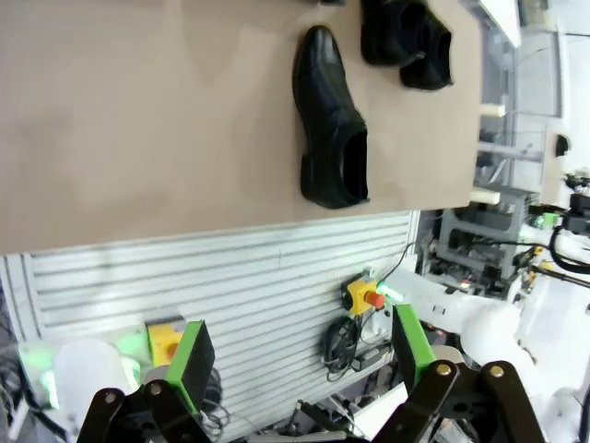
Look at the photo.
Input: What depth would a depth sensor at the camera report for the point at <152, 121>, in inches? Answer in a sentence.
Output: The depth is 13.6 in.
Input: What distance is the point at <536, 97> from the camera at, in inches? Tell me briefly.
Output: Close to 115.0 in.
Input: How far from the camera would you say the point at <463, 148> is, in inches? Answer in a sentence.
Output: That's 32.9 in.
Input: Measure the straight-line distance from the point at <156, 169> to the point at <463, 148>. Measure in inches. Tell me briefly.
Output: Around 31.2 in.
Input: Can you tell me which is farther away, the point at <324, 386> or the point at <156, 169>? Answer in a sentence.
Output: It's the point at <324, 386>.
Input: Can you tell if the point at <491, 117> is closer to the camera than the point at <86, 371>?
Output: No.
